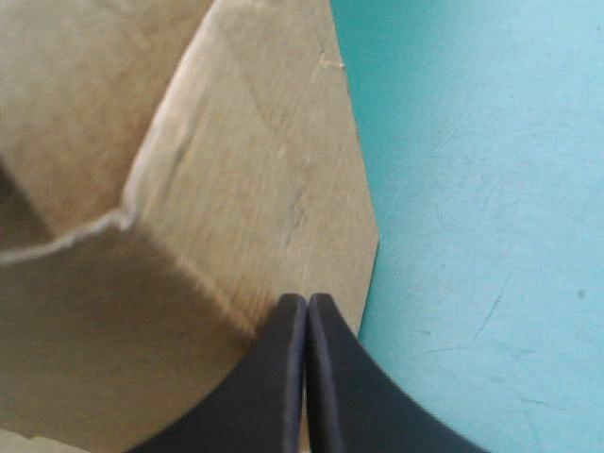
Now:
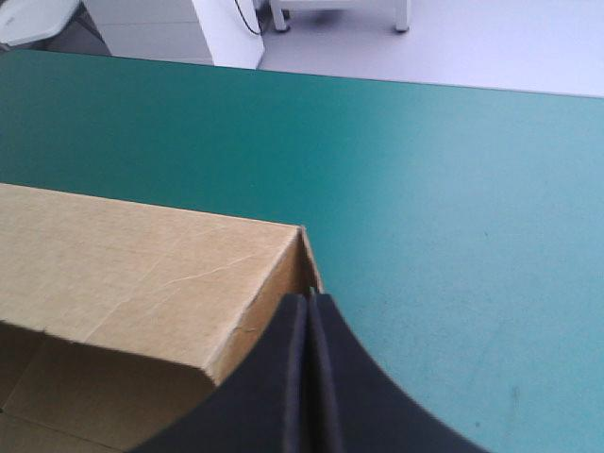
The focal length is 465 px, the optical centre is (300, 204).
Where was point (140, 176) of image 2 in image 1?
out of view
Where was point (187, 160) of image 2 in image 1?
out of view
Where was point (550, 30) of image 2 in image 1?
out of view
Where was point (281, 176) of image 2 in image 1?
out of view
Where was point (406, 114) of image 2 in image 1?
out of view
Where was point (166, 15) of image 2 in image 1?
out of view
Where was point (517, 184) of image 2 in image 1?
out of view
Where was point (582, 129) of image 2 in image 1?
out of view
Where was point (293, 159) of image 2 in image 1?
out of view
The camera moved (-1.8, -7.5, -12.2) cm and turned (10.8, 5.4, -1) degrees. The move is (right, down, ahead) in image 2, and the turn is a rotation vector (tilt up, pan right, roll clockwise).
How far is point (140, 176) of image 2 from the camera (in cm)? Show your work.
In image 1: out of view, so can't triangulate
Depth by eye ~ 57.0 cm
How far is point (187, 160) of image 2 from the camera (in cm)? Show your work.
In image 1: out of view, so can't triangulate
Depth by eye ~ 57.4 cm
